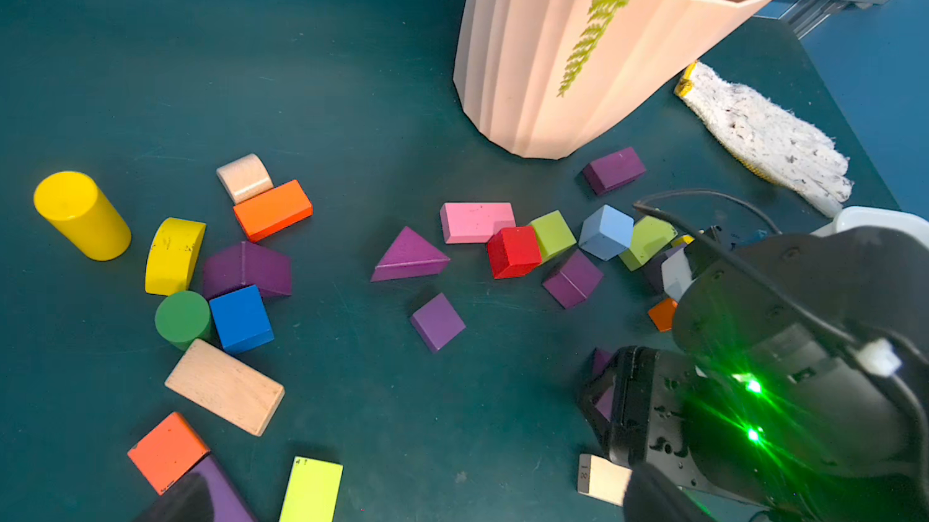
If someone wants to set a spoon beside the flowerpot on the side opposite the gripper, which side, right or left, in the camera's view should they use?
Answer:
right
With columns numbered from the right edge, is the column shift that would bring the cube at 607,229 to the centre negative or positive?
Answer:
positive
